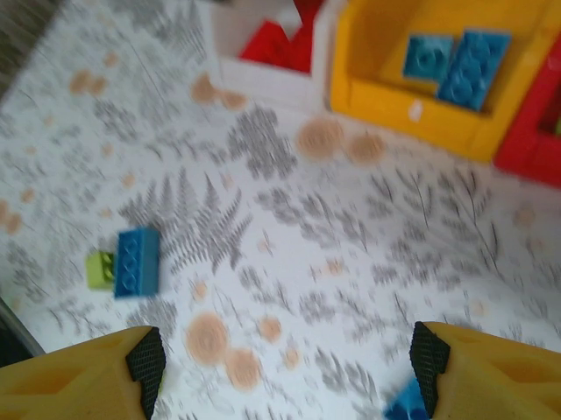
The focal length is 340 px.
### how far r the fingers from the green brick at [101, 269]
The distance separating the green brick at [101, 269] from the fingertips is 27.0 cm.

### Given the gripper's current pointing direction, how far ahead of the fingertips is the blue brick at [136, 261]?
The forward distance from the fingertips along the gripper's axis to the blue brick at [136, 261] is 19.0 cm.

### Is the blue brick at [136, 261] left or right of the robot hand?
To center on the blue brick at [136, 261], the arm must translate left.

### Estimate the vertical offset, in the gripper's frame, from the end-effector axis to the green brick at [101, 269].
The TCP, moving up or down in the tool frame to center on the green brick at [101, 269], needs to go 10.6 cm down.

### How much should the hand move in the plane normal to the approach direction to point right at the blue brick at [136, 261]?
In gripper coordinates, pointing the fingers straight at the blue brick at [136, 261] calls for a shift of 13.2 cm left and 10.0 cm down.

